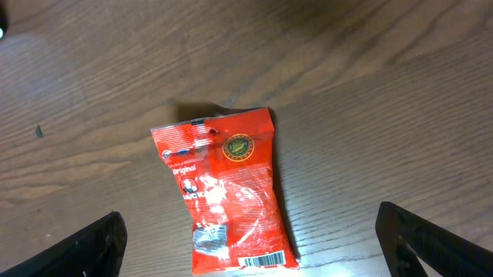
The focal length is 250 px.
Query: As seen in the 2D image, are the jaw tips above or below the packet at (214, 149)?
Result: below
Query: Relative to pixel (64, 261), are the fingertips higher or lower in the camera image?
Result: higher
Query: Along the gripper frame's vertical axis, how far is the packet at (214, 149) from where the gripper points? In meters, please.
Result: 0.035 m down
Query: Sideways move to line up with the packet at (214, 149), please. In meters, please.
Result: 0.028 m left
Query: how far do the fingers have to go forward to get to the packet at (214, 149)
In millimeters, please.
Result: 134 mm
